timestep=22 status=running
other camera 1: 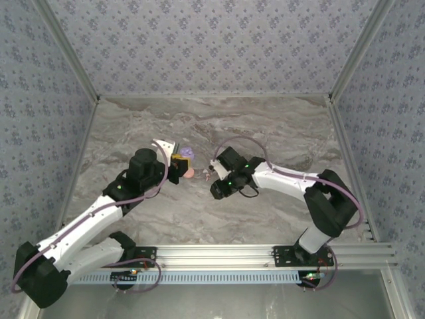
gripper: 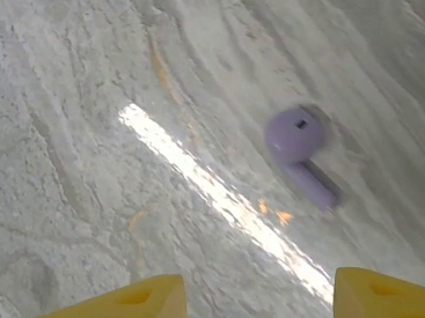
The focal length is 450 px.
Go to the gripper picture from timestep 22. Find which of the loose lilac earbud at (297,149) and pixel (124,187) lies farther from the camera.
pixel (124,187)
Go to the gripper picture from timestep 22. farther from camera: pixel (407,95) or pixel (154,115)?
pixel (154,115)
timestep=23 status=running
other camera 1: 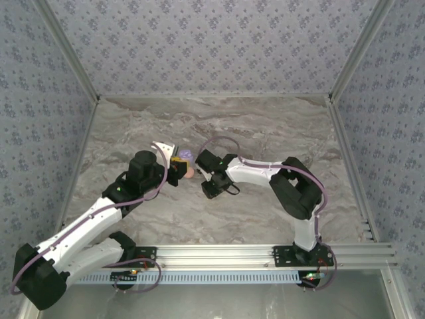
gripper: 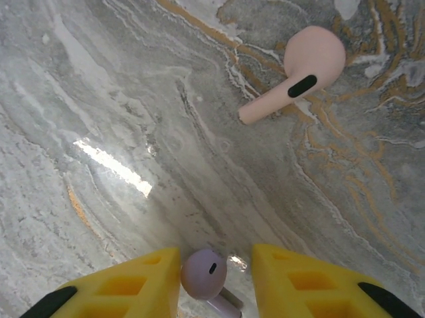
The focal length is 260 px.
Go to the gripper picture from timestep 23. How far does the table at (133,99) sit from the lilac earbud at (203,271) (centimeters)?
about 6.2 cm
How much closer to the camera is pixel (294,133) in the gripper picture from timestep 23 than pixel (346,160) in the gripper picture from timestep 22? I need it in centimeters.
5.0 cm
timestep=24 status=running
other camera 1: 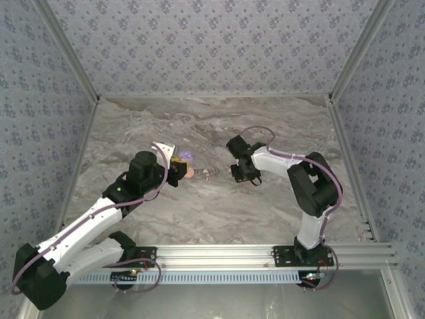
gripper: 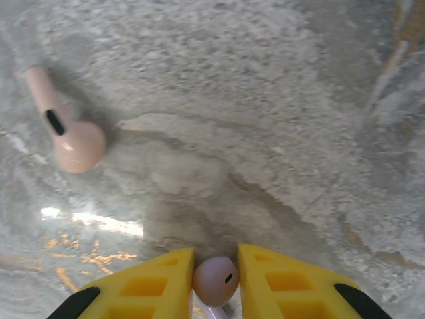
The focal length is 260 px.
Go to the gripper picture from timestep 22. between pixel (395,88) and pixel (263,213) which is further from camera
pixel (263,213)
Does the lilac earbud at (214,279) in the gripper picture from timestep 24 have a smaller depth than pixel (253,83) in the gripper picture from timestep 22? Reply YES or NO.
YES
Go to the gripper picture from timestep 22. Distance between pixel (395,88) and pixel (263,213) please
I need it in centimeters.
about 5.7 cm
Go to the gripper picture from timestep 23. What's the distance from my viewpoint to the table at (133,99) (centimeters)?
about 8.5 cm
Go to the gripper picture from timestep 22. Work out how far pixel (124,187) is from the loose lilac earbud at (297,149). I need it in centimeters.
about 6.8 cm
